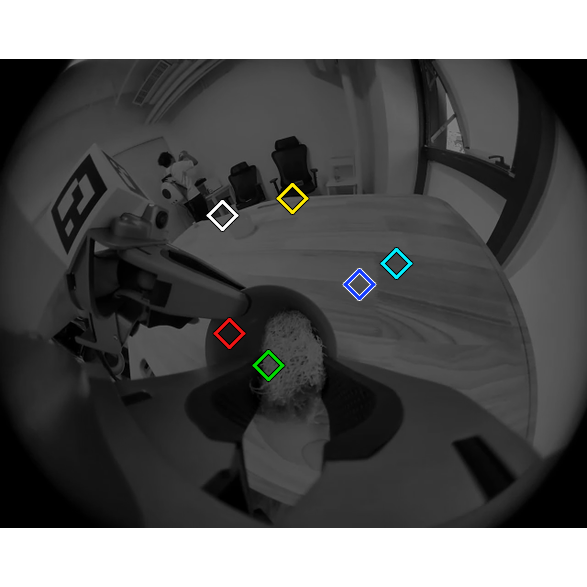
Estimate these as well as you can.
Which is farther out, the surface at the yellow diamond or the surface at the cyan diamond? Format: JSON {"result": "surface at the yellow diamond"}
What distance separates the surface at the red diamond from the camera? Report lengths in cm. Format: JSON {"result_cm": 12}
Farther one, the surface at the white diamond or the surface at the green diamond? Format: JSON {"result": "surface at the white diamond"}
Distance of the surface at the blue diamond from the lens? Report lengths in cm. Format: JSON {"result_cm": 19}
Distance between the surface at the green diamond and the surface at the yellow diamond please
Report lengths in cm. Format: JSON {"result_cm": 59}
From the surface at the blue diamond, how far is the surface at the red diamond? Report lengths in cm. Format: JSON {"result_cm": 18}
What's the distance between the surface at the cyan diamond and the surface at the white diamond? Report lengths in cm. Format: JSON {"result_cm": 291}
